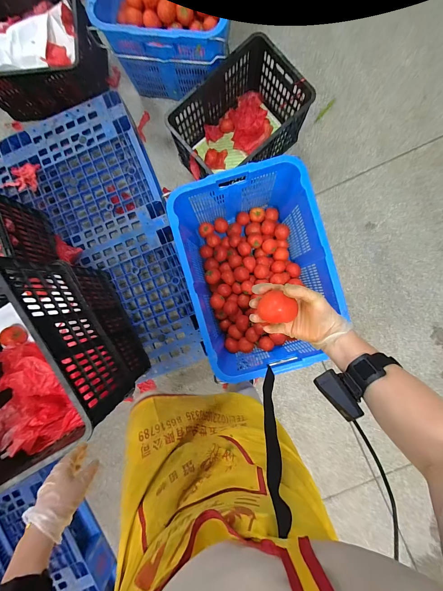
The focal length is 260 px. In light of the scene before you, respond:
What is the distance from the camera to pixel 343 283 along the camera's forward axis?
120.8 centimetres

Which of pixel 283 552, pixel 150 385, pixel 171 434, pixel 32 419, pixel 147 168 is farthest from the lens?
pixel 150 385

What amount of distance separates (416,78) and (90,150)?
1.514 m

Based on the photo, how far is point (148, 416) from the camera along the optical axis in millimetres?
580

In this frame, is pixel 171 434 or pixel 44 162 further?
pixel 44 162

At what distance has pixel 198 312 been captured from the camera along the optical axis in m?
0.845

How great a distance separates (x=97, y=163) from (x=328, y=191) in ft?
3.408

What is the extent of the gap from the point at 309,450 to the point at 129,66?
1.830 meters

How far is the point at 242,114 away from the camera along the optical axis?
45.53 inches

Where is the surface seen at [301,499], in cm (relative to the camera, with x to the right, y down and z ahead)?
(13.1, 33.4, 41.8)

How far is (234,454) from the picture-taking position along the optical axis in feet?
1.732

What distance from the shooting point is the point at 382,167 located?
3.913ft

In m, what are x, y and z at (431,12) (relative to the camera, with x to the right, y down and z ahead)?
(0.966, -1.303, 1.177)

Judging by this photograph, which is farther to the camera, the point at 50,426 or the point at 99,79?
the point at 99,79

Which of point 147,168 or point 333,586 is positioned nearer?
point 333,586

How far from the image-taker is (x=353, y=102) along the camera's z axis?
1.194m

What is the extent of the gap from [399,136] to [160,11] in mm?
1119

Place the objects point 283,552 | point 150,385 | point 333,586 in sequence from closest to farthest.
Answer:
point 333,586 → point 283,552 → point 150,385

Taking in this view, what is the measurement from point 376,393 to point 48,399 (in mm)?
867

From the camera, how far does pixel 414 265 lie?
3.836ft

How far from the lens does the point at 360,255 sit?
3.892ft

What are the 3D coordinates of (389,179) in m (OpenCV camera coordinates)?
(0.780, -0.539, 1.190)

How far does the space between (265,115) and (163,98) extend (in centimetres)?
48.0
